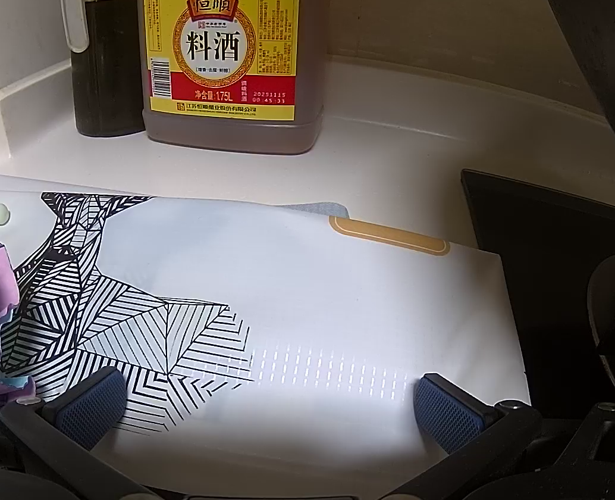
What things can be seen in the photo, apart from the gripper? A jug of cooking wine, a dark bottle, a white patterned item, and a black panel
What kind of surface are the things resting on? A smooth white countertop
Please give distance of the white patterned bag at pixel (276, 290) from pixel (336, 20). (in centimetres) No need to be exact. 29 cm.
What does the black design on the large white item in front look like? Geometric shapes filled with black stripes
